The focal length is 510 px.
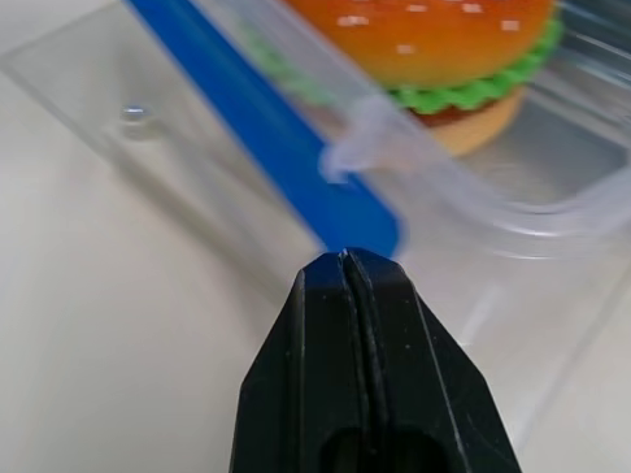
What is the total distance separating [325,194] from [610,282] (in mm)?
117

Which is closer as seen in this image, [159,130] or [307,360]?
[307,360]

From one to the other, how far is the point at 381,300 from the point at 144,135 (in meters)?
0.185

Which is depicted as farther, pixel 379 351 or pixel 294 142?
pixel 294 142

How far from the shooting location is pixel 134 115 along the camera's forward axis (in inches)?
9.16

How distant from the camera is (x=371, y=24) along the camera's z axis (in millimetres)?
144

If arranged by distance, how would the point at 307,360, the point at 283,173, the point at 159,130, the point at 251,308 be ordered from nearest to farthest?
the point at 307,360
the point at 283,173
the point at 251,308
the point at 159,130

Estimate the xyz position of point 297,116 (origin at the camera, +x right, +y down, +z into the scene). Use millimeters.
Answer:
(-4, -30, 128)

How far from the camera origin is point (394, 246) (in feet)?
0.364

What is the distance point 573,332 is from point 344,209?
0.098 metres

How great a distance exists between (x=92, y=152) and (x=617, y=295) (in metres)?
0.213

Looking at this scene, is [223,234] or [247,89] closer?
[247,89]

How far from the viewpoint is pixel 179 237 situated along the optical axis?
194 millimetres

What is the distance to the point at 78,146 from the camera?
0.226m

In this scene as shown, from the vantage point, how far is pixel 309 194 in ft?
0.386

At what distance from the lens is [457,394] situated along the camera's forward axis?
61 millimetres

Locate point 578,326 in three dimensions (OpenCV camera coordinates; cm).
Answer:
(8.5, 2.9, 16.5)

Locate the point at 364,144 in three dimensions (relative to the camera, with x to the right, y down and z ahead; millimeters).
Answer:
(11, -22, 121)

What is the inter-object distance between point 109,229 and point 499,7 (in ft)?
0.511

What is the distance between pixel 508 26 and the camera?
15.0 centimetres

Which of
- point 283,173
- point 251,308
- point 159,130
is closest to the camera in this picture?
point 283,173

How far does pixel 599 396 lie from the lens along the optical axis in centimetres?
15.1
